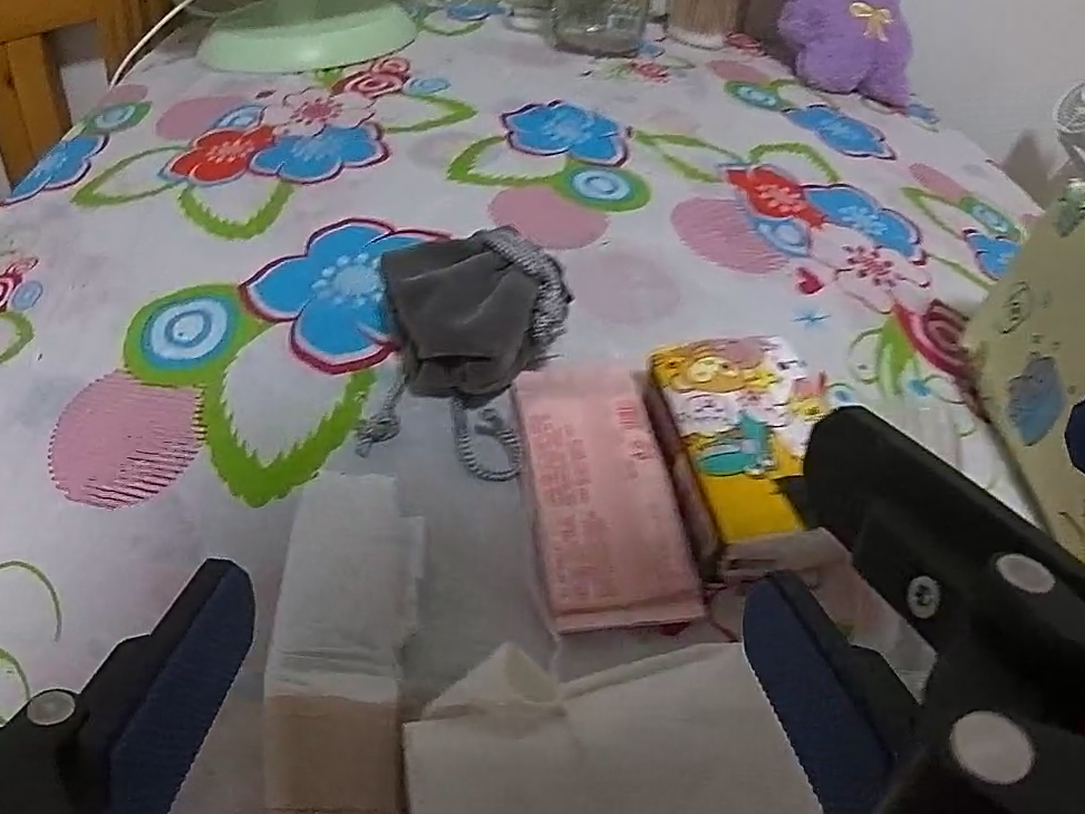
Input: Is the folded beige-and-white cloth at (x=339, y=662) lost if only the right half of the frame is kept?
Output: yes
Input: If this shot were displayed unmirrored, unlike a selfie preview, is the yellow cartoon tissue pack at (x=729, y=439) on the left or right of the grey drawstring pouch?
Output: right
